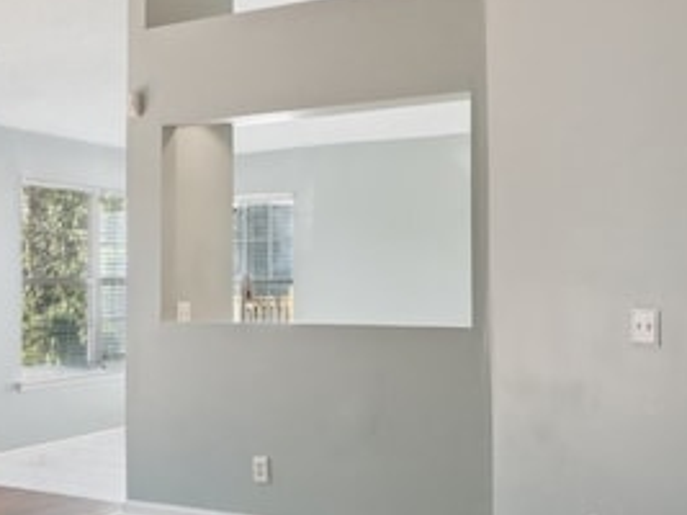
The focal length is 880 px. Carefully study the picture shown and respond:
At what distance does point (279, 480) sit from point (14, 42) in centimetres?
328

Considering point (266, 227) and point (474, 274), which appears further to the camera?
point (266, 227)

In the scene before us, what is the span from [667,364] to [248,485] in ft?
7.26

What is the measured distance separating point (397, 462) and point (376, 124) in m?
4.08

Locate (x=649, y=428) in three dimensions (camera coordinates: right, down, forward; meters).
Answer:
(1.07, 0.60, 3.13)

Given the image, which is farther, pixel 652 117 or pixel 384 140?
pixel 384 140

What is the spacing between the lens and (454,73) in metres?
3.97

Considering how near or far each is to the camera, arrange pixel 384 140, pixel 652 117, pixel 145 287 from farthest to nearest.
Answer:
pixel 384 140
pixel 145 287
pixel 652 117

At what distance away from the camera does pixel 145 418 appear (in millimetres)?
4632

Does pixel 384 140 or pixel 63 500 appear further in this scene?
pixel 384 140

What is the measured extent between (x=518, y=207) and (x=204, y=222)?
187cm

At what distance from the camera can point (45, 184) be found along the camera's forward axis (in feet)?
23.5

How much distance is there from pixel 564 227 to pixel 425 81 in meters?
1.01

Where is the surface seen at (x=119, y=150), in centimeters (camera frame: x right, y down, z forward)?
(-206, -98, 797)

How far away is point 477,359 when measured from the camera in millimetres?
3910

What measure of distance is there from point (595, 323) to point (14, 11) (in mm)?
3919

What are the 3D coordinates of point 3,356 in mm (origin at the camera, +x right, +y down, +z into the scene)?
(-2657, 776, 6683)

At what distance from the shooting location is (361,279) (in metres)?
8.21

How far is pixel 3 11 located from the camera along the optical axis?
522 cm

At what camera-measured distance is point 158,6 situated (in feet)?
15.6

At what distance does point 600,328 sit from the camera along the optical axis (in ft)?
10.8

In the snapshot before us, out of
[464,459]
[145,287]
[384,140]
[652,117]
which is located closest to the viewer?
[652,117]

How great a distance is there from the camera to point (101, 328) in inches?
307
